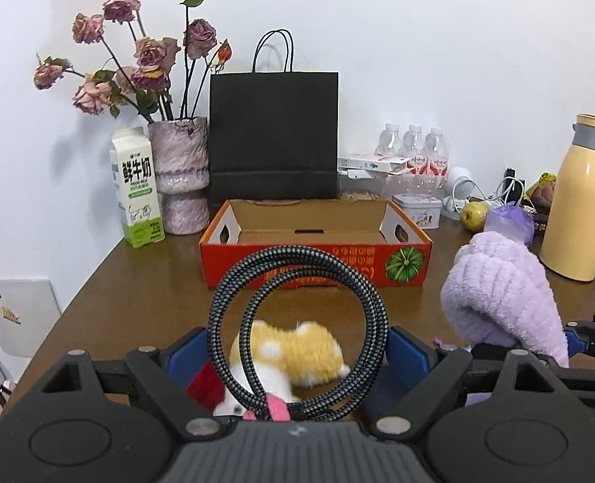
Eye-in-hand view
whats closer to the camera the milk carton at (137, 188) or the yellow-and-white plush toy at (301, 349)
yellow-and-white plush toy
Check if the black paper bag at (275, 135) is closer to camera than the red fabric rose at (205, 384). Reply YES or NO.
NO
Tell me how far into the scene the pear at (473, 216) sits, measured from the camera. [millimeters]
650
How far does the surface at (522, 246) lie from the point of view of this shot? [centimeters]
14.7
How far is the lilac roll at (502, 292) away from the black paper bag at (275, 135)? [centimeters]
54.7
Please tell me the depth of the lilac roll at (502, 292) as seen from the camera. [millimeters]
132
